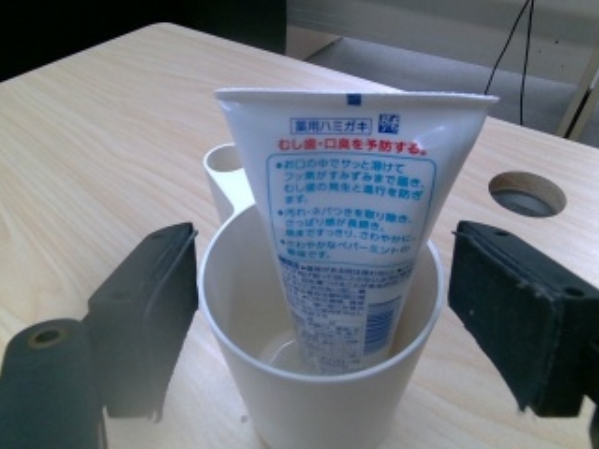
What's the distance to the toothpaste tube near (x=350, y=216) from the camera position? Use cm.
approximately 10.8 centimeters
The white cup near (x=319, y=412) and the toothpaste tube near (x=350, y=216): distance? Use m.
approximately 0.058 meters
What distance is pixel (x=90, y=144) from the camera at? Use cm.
approximately 36.6 centimeters
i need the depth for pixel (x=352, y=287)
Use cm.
approximately 12.1 centimeters
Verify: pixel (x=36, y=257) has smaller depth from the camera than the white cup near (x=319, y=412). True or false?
false
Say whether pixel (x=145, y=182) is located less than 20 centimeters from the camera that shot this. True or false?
false
